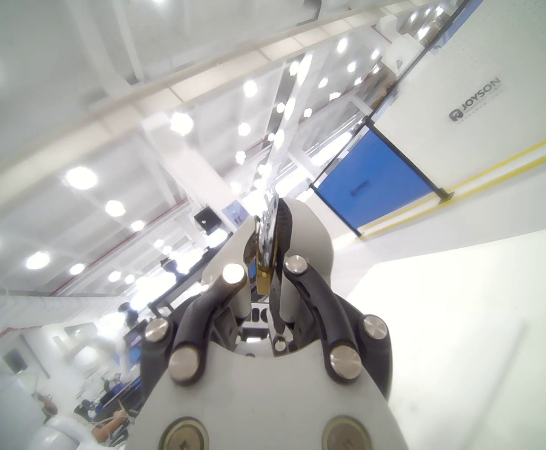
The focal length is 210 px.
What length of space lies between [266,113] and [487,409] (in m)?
5.484

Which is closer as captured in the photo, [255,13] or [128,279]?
[255,13]

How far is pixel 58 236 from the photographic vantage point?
147.44 inches

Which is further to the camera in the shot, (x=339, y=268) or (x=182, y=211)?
(x=182, y=211)

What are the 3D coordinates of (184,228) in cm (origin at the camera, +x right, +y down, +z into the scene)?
(-245.4, 10.7, 585.1)

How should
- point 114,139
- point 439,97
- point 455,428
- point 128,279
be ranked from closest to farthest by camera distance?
1. point 455,428
2. point 439,97
3. point 114,139
4. point 128,279

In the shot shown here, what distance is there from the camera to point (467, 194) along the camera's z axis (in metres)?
1.710

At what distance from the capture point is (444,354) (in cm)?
28.4

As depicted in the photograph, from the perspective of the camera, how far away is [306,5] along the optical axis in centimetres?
374.9

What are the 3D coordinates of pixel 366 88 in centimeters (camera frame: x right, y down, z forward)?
(273.9, -401.7, 600.8)

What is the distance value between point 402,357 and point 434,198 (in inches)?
91.68

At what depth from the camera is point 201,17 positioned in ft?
9.273

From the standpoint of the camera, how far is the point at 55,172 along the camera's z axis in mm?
2454

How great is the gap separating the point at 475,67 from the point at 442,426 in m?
2.054

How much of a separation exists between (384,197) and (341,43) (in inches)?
168.56

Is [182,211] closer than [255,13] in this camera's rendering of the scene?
No

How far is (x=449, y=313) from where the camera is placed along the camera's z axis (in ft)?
1.074

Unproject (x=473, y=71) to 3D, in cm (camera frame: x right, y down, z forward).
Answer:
(137.9, -105.7, 130.5)

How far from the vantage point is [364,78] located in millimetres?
5880

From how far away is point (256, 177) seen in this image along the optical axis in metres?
6.457

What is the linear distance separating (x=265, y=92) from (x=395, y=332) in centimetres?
503.0

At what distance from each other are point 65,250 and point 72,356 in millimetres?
2163

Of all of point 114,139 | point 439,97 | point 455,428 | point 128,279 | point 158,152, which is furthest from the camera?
point 128,279
